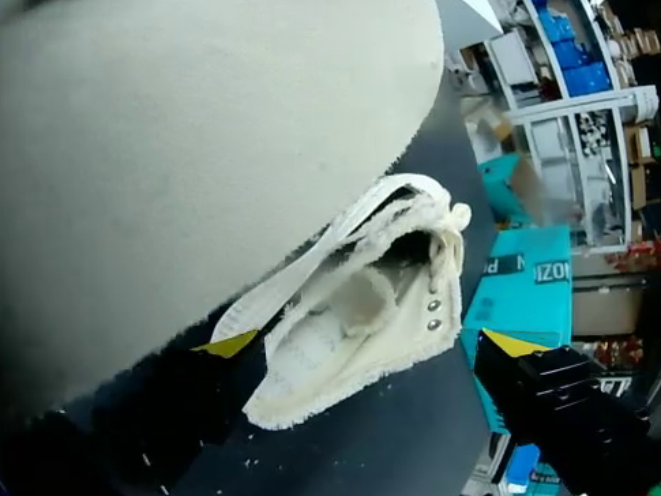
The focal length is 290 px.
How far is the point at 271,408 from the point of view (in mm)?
144

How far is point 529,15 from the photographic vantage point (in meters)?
1.139

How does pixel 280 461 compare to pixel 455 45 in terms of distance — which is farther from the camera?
pixel 455 45

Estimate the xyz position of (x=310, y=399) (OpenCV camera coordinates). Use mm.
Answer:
(-15, 92, 158)

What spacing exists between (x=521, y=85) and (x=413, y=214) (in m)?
2.255

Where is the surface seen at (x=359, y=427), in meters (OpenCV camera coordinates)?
(0.022, 0.176, 0.242)

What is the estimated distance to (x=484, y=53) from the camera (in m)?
1.643

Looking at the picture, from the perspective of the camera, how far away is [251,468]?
0.546 ft

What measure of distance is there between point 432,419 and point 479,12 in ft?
1.643

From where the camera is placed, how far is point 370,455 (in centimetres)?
24.8

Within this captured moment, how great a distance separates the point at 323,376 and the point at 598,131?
2301mm

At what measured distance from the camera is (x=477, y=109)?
1440 mm

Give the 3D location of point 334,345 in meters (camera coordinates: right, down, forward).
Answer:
(0.001, 0.067, 0.192)

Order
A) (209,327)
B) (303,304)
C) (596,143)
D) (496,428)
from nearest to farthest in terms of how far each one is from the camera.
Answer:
1. (303,304)
2. (209,327)
3. (496,428)
4. (596,143)

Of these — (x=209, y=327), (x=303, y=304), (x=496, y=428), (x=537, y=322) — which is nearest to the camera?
(x=303, y=304)

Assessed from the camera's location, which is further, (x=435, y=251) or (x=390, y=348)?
(x=435, y=251)

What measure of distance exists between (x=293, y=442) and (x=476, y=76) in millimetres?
2479

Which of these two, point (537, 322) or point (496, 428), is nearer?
point (537, 322)

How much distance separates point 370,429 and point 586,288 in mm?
2619

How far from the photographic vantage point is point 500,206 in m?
1.526

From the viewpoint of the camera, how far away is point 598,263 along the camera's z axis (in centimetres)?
168.4

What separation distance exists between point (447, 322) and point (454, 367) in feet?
0.869

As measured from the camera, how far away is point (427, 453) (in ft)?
1.050
